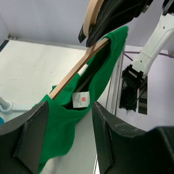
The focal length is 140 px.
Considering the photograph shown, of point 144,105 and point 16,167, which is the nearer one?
point 16,167

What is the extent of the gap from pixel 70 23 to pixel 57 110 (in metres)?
0.687

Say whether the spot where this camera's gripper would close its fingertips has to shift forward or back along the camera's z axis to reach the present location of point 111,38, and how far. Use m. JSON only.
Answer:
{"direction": "forward", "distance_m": 0.085}

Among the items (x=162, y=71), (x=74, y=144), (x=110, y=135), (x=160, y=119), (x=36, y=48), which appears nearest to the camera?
(x=110, y=135)

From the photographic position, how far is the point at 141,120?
593mm

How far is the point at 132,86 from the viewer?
1.834 feet

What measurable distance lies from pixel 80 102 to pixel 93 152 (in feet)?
1.053

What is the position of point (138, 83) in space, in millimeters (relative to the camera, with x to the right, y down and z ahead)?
(193, -13, 551)

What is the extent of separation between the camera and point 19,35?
91.0 cm

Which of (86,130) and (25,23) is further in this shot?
(25,23)

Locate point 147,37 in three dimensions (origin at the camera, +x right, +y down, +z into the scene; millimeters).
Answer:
(314, -257, 761)

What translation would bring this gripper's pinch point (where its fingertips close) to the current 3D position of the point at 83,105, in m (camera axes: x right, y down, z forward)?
(0.011, 0.018, 0.131)

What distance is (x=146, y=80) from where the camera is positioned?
2.299 feet

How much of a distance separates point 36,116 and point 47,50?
0.774 m

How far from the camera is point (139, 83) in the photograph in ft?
1.804

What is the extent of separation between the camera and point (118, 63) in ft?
2.495

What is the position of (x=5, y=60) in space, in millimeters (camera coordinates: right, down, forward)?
(-461, -147, 768)

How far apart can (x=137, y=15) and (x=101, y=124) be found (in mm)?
166

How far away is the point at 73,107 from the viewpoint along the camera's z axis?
11.20 inches

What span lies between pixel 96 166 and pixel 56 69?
0.481m

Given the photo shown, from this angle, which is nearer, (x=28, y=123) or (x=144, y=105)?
(x=28, y=123)

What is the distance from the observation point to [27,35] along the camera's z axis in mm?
896

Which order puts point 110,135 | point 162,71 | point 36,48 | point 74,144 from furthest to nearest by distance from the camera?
point 36,48
point 162,71
point 74,144
point 110,135

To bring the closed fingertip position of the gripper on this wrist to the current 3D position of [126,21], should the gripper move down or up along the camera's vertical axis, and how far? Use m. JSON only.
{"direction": "up", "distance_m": 0.106}

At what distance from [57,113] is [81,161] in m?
0.378

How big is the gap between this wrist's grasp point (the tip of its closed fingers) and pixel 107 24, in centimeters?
10.5

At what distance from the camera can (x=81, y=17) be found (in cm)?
73.1
